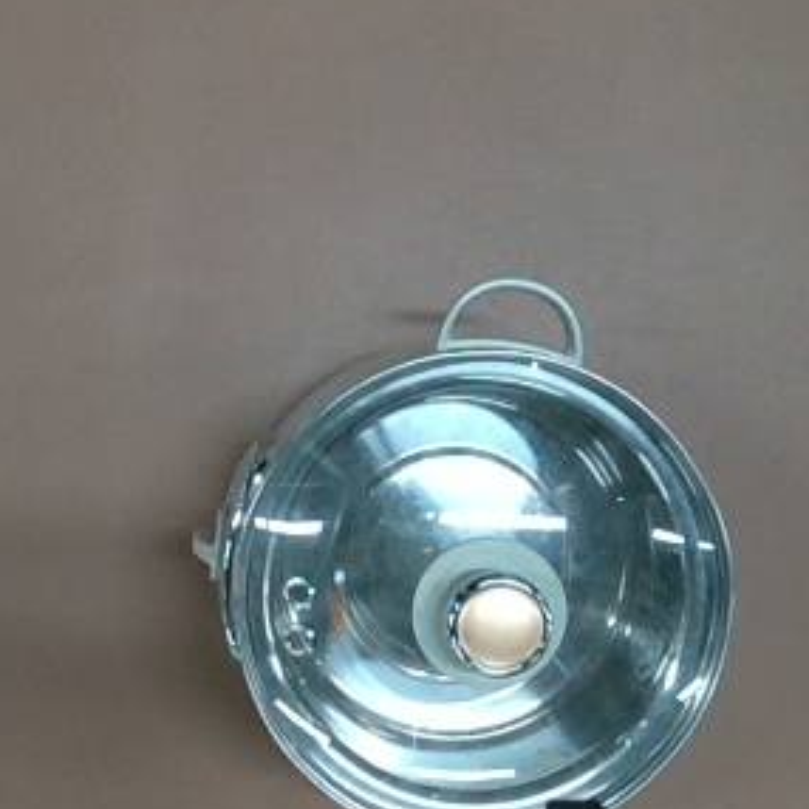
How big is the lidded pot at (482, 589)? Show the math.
Real size ≈ 25.0 cm
Opposite edges: (340, 378), (615, 803)
Size in pixels = √((615 - 340)² + (803 - 378)²) = 506 px
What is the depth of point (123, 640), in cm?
66.2
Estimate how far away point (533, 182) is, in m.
0.651
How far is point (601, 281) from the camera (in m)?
0.654
